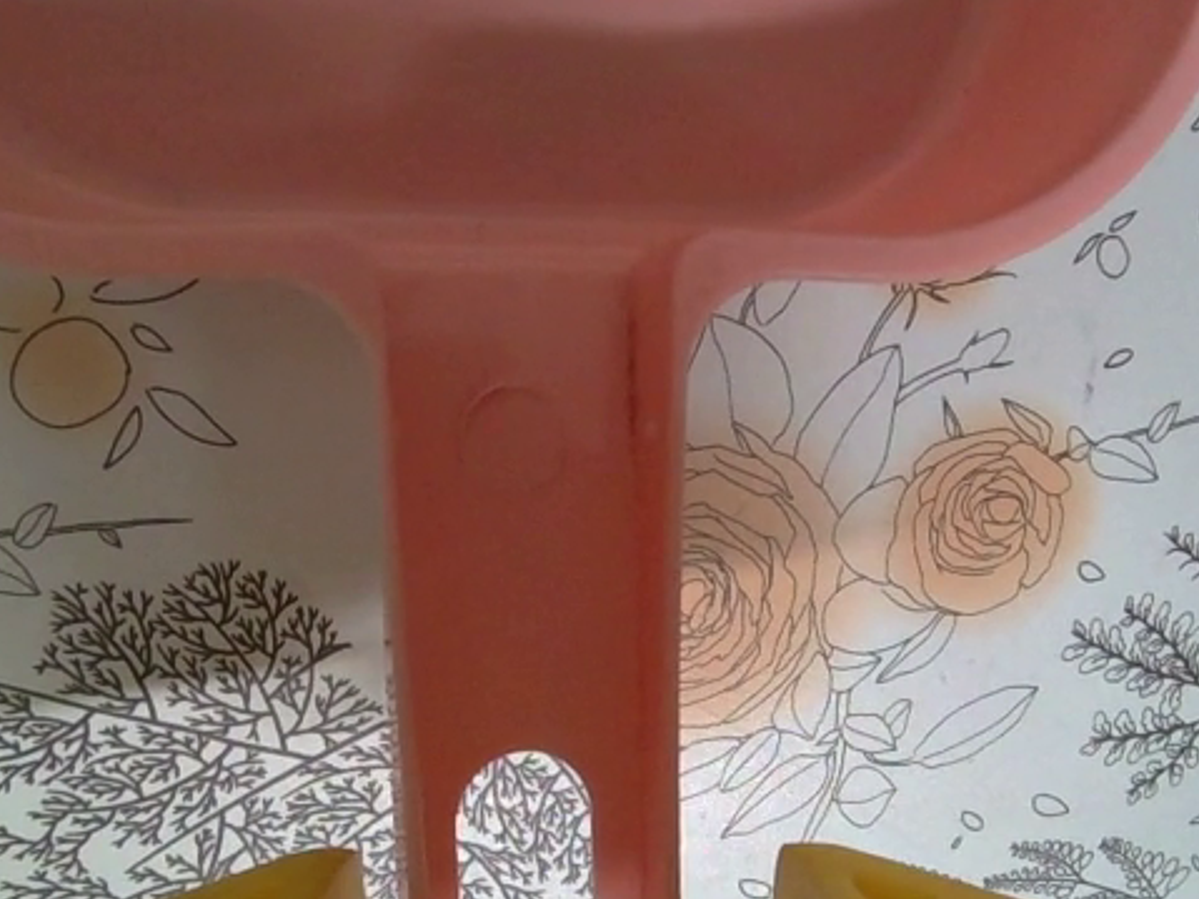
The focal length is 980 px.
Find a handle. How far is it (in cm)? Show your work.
Position in the image: (534, 381)
Opposite edges: (400, 704), (675, 697)
Size in pixels = √((675 − 400)² + (704 − 697)²) = 275 px
True size ≈ 2.3 cm
Distance = focal length × true size / size in pixels = 980 × 2.3 / 275 = 8.2 cm
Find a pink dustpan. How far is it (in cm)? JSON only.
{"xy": [524, 146], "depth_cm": 10.8}
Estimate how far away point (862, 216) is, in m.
0.105
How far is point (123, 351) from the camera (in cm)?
10.6
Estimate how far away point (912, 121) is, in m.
0.114
